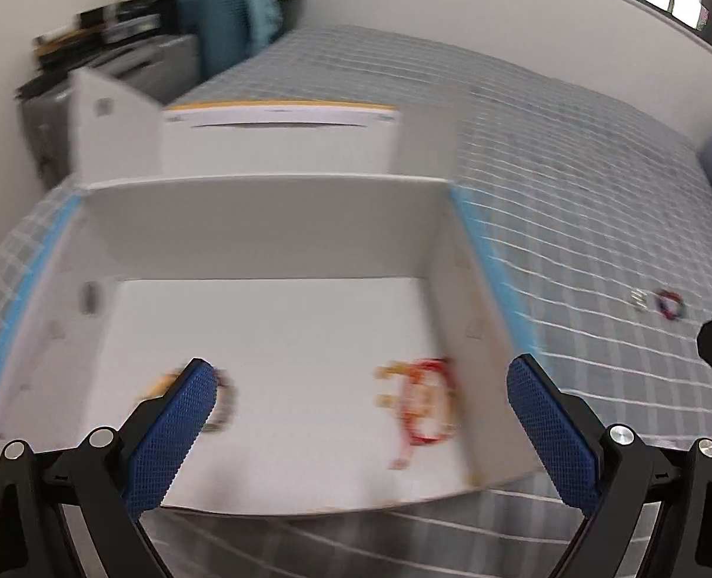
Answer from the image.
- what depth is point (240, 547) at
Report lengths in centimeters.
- 20.3 cm.
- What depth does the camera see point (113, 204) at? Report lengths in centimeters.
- 25.7 cm.
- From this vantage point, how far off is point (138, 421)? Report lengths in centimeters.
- 7.5 cm.
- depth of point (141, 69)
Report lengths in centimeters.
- 60.1 cm.
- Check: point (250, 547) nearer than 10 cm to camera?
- No.
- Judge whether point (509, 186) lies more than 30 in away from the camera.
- No.
